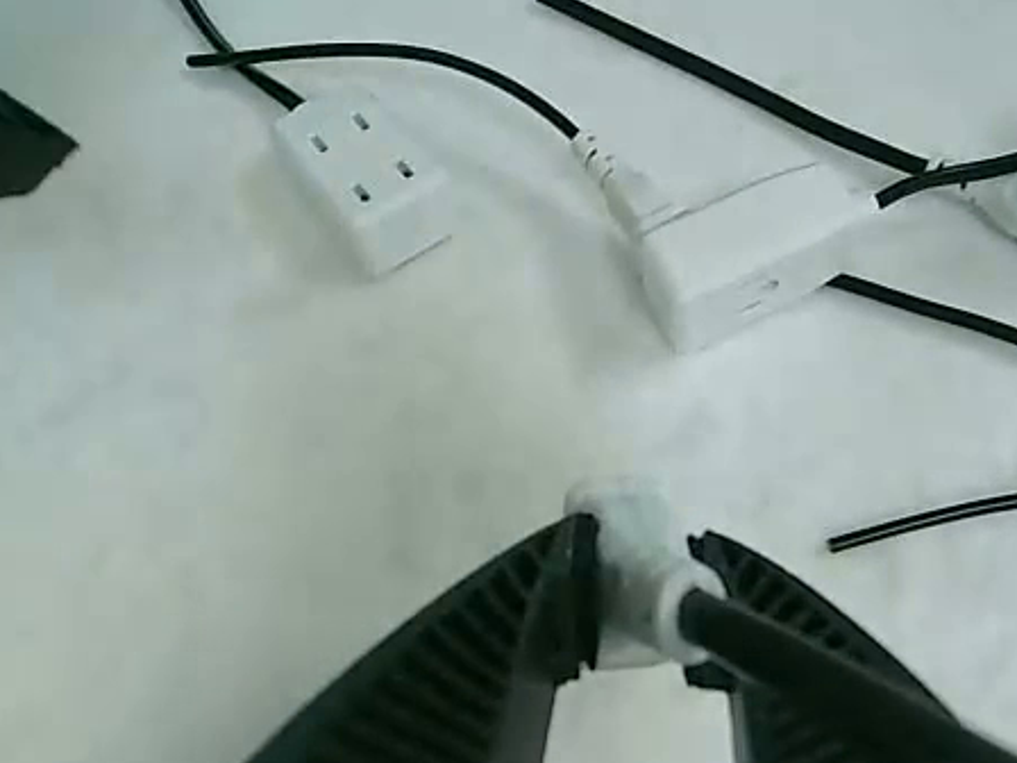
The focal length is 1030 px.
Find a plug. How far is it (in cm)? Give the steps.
Pixel: (384, 194)
Opposite edges: (323, 209), (412, 142)
Apparent size = √((412 − 323)² + (209 − 142)²) = 111 px
Actual size ≈ 2.9 cm
Depth = focal length × actual size / apparent size = 1030 × 2.9 / 111 = 26.9 cm
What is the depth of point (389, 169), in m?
0.268
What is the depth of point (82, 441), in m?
0.245
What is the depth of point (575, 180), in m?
0.280
